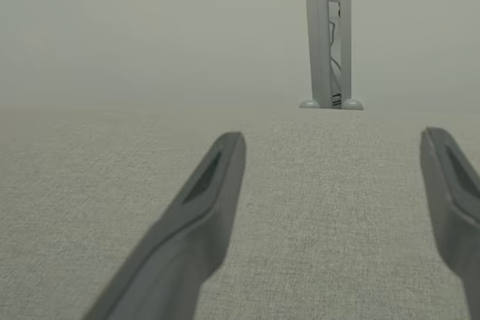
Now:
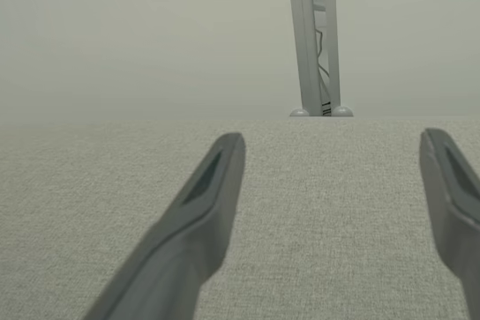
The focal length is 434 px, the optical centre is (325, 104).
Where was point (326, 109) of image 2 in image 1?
[336, 101]
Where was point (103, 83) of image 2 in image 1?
[113, 67]
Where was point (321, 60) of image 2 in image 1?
[333, 51]
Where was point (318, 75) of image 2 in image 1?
[329, 66]
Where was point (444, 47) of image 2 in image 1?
[458, 43]
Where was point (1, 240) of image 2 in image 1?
[11, 222]
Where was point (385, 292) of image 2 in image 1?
[400, 291]
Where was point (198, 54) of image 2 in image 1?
[210, 41]
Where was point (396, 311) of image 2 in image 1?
[411, 312]
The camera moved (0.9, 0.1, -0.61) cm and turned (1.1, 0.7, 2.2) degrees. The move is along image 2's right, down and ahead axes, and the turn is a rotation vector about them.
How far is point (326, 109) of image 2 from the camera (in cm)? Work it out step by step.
Match in image 1: (336, 101)
Lens distortion: small
Corrected for the turn = (336, 101) rotated by (-1.1, -0.7, -2.2) degrees = (331, 109)
Disparity in x = 331 - 326 = 5 px, too small to triangulate
Depth by eye ≈ 79.5 cm
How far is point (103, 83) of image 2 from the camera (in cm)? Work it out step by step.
Match in image 1: (113, 67)
Lens distortion: small
Corrected for the turn = (113, 67) rotated by (-1.1, -0.7, -2.2) degrees = (106, 83)
Disparity in x = 106 - 103 = 3 px, too small to triangulate
Depth by eye ≈ 79.4 cm
